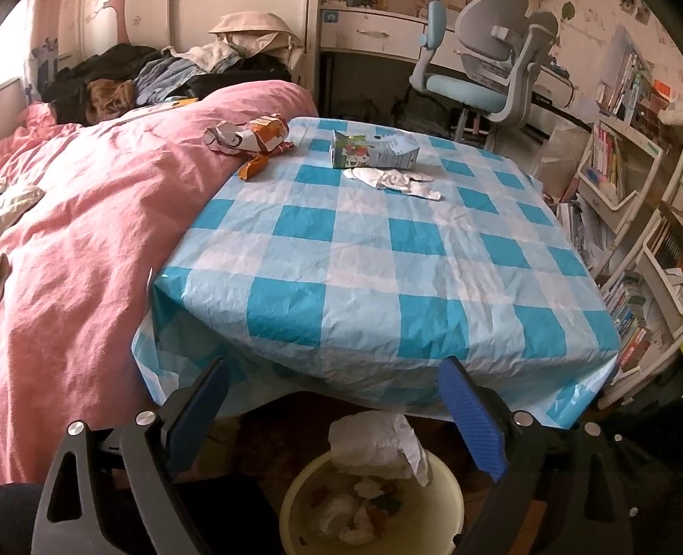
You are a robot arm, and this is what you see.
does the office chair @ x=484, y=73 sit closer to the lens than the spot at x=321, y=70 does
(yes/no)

Yes.

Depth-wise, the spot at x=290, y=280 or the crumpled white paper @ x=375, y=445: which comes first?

I'd say the spot at x=290, y=280.

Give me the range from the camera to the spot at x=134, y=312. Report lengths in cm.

Close to 17.2 cm.

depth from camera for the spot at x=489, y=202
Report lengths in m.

That's 0.355 m.

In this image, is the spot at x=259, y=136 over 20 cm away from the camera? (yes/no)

Yes.

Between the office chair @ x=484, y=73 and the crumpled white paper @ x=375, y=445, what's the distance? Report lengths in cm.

I'd say 99.6 cm.

